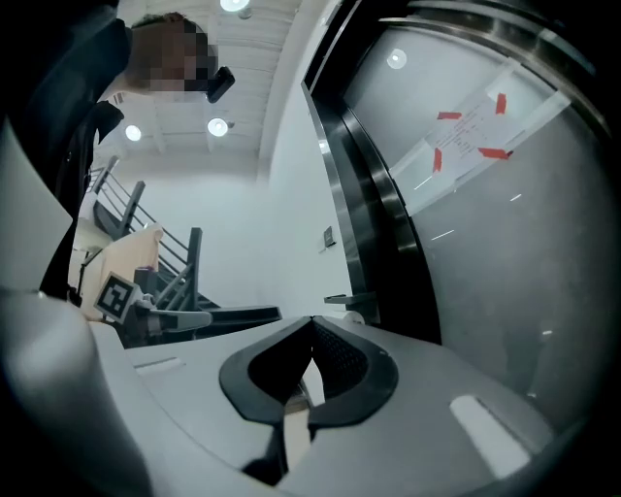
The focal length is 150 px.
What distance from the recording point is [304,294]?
1088 millimetres

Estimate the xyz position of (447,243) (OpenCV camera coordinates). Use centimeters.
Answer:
(44.9, -0.7, 38.0)

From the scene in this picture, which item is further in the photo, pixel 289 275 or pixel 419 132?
pixel 289 275

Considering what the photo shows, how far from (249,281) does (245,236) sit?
1134mm

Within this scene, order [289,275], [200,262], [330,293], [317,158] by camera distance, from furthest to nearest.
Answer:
[200,262]
[289,275]
[317,158]
[330,293]

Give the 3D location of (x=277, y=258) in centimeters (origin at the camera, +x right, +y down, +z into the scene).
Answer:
(-50.1, 19.4, 209.7)

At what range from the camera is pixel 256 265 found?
11.014ft

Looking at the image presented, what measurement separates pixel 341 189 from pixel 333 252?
0.987 ft

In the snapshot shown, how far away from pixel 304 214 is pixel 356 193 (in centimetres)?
57.7

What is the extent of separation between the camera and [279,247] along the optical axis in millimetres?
1917

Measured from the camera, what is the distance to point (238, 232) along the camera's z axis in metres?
3.451

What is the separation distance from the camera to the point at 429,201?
0.434 metres

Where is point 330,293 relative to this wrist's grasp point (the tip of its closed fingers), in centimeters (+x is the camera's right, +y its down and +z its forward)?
(10.5, 19.7, 62.8)

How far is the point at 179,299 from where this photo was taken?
1.361 m

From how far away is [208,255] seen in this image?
3.047 meters

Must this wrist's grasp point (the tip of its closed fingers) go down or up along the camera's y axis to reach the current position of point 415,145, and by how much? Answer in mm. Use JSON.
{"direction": "up", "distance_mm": 458}

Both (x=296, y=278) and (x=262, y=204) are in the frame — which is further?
(x=262, y=204)

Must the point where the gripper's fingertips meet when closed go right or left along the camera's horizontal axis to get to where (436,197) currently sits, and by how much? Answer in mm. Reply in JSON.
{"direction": "right", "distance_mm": 443}

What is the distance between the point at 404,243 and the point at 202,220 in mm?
4194

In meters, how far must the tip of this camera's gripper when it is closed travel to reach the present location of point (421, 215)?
0.577

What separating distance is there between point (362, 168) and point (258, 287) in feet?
10.607

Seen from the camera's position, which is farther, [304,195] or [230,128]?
[230,128]

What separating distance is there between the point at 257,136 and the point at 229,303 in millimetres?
4934

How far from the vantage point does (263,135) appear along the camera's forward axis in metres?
3.538

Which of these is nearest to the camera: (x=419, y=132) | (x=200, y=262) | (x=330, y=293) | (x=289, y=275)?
(x=419, y=132)

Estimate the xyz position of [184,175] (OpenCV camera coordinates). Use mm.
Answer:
(-3840, -2133, 3372)

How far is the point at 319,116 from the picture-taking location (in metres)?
0.775
